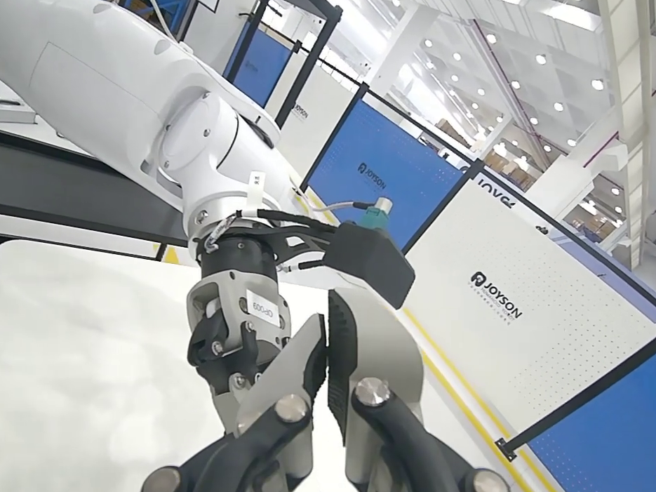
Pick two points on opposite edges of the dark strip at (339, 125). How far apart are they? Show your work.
Physical size ≈ 70.7 cm
Edge pixels: (300, 189), (366, 83)
Apparent size = sqrt((366 - 300)^2 + (189 - 83)^2) = 125 px
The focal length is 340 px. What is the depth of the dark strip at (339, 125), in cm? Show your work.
Distance from the camera = focal length * physical size / apparent size = 340 * 70.7 / 125 = 192.3 cm
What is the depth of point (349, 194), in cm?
198.8
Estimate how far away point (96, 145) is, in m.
0.259
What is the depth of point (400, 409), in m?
0.082
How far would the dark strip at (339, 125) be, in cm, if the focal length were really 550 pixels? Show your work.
Distance from the camera = focal length * physical size / apparent size = 550 * 70.7 / 125 = 311.1 cm
